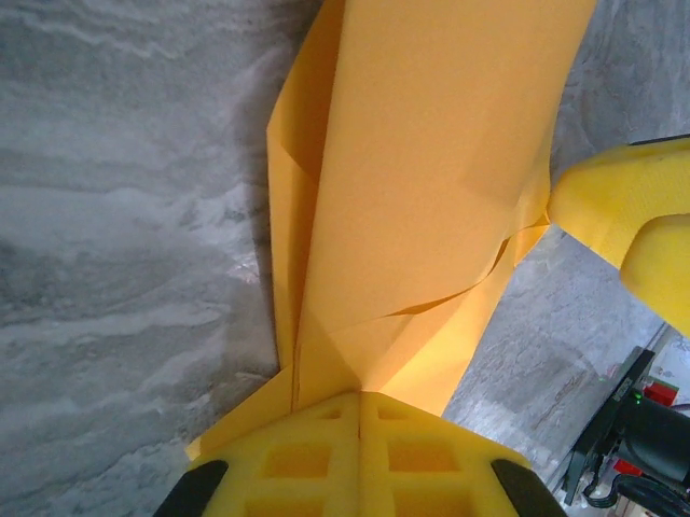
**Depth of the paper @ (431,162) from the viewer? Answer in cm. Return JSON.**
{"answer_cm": 7.6}

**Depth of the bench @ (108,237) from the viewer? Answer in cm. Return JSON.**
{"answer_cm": 4.8}

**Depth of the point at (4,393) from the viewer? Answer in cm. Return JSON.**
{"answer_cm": 4.6}

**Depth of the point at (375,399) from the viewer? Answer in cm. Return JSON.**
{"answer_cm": 8.5}

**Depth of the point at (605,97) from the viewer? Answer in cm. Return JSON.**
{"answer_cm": 14.2}

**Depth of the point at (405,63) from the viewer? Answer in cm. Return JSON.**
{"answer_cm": 6.3}

